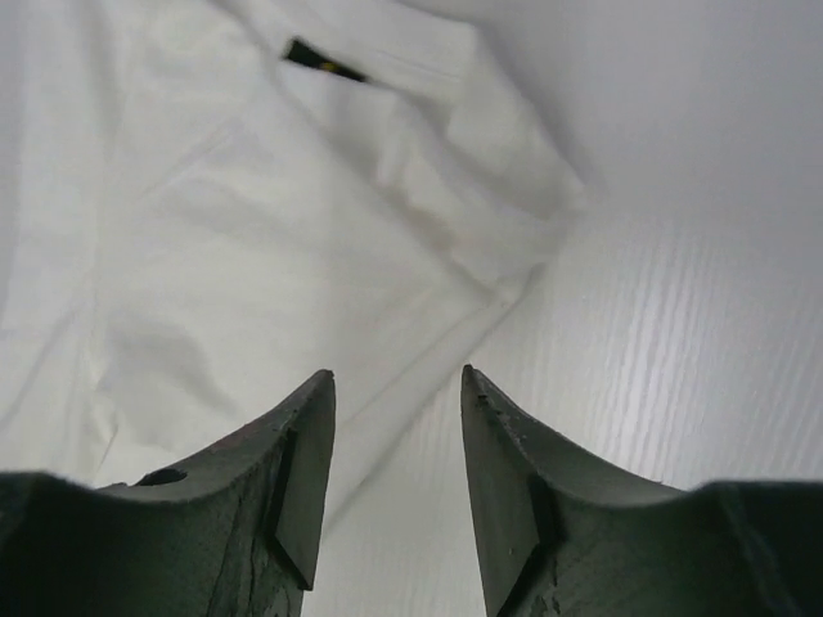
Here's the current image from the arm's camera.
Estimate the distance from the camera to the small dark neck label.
~22.7 centimeters

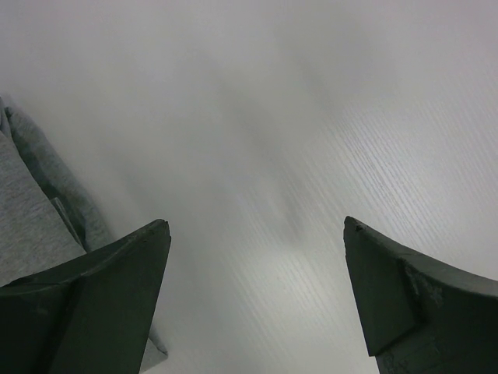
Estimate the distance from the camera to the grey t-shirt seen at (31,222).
~20.0 centimeters

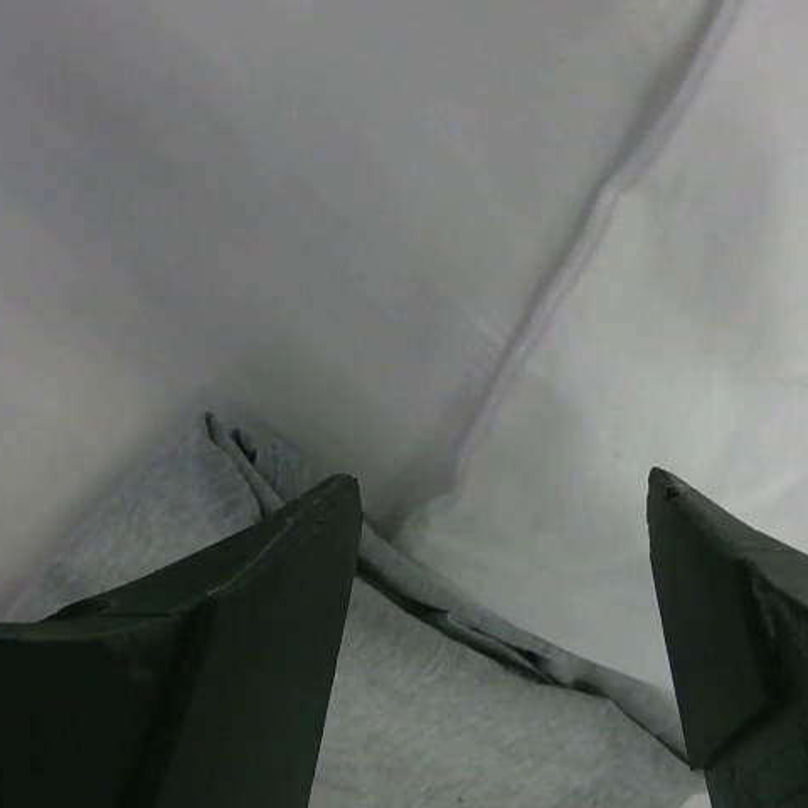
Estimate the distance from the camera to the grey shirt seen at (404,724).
~20.6 centimeters

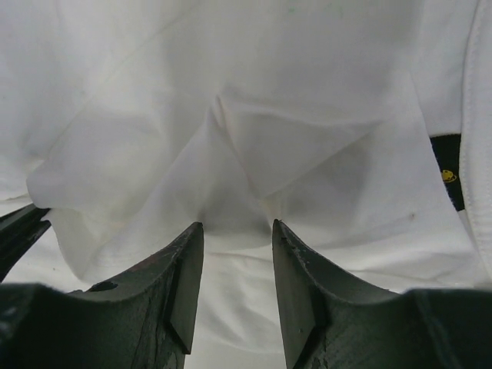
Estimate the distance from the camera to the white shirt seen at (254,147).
~14.4 centimeters

